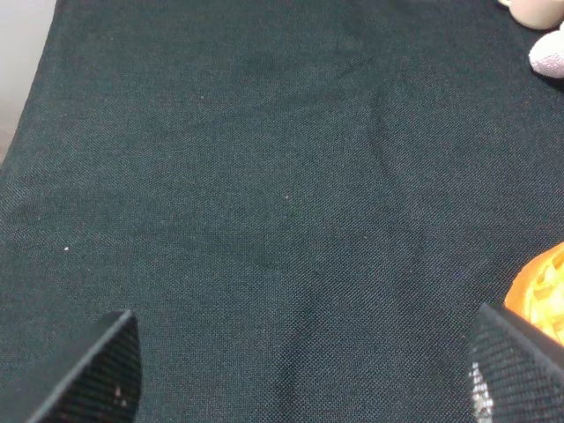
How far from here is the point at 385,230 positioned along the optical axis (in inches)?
15.90

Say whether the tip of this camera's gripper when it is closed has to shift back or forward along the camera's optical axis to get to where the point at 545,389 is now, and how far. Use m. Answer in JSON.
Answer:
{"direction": "back", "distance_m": 0.035}

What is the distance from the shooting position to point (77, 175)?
0.42 m

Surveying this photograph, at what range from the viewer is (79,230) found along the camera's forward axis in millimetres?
399

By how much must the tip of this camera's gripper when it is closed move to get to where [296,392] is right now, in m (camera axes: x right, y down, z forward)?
(0.003, 0.083, 0.217)

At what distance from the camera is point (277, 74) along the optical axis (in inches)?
19.30

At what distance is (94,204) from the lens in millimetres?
411

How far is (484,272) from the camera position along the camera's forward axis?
1.272 feet

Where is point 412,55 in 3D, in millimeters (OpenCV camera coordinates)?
(118, -150, 504)

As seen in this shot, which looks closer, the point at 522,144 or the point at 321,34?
the point at 522,144

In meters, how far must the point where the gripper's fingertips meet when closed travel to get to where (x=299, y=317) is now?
0.24

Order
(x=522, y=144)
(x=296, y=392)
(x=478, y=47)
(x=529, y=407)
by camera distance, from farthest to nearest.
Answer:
(x=478, y=47), (x=522, y=144), (x=296, y=392), (x=529, y=407)

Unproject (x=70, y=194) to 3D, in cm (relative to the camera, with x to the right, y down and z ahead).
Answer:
(-16.6, -1.6, 41.5)

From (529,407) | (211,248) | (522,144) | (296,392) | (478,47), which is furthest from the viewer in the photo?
(478,47)

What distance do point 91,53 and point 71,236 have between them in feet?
0.64

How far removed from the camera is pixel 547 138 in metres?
0.45

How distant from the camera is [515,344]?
3.96 inches

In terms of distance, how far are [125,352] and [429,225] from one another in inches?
13.31

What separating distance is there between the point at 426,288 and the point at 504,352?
290 mm

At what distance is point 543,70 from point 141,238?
1.234 feet

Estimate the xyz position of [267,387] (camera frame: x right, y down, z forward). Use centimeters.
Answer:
(-1.2, 11.0, 34.2)

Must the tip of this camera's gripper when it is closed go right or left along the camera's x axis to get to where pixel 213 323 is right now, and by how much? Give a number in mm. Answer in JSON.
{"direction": "left", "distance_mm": 53}

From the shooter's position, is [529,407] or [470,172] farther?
[470,172]

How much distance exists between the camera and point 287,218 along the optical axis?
16.05 inches

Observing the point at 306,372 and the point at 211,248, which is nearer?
the point at 306,372

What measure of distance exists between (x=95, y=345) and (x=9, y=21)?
1.741 ft

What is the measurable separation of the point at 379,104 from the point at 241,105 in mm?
121
